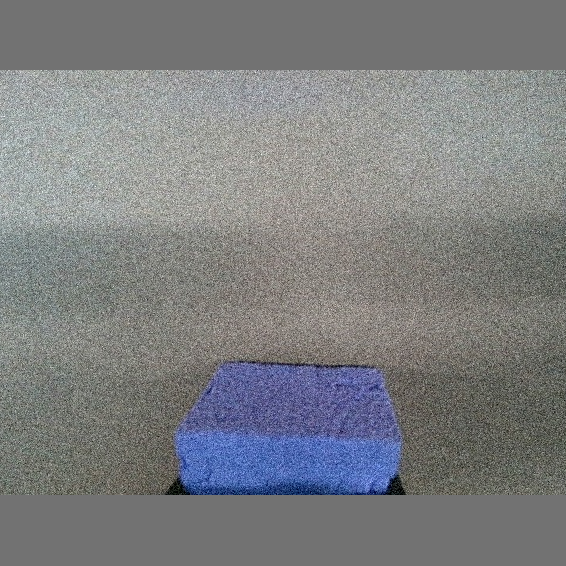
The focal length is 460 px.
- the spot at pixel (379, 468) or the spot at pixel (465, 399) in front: spot at pixel (379, 468)
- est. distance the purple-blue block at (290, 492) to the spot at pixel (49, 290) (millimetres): 117
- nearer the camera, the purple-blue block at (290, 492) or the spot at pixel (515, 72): purple-blue block at (290, 492)
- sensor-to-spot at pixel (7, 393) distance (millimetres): 185
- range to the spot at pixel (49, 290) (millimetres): 177
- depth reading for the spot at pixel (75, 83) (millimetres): 164
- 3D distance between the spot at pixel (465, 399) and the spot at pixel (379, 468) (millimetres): 70
